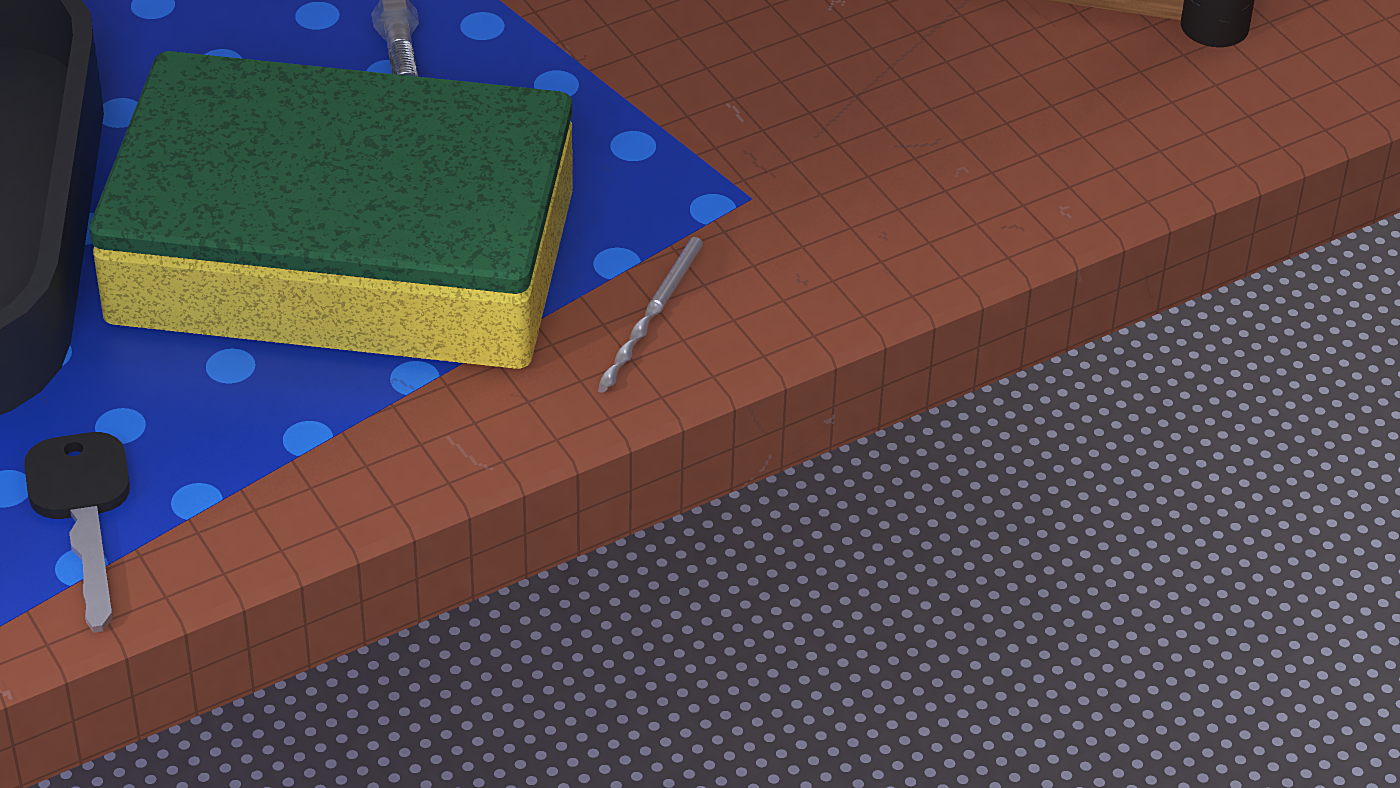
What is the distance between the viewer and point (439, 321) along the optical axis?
2.292ft

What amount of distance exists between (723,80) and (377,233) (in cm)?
11.7

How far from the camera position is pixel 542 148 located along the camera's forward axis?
0.71 meters

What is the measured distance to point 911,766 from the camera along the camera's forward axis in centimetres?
150.8

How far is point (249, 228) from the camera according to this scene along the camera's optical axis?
2.280 ft

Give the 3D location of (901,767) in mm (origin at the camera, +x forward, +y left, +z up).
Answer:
(1507, -92, -170)

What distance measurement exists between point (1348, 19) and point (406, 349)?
0.25 meters

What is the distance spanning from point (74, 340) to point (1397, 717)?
95.4 cm

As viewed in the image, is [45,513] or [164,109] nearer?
[45,513]

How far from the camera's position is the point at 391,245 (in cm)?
69.2

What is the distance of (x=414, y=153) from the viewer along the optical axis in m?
0.71

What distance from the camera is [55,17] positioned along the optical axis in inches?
29.98

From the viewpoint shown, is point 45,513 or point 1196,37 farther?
point 1196,37

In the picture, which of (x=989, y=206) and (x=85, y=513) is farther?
(x=989, y=206)

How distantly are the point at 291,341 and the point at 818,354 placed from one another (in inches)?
4.45

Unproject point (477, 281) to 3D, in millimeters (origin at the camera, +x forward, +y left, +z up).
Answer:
(689, 46, 23)

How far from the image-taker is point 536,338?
0.71 m
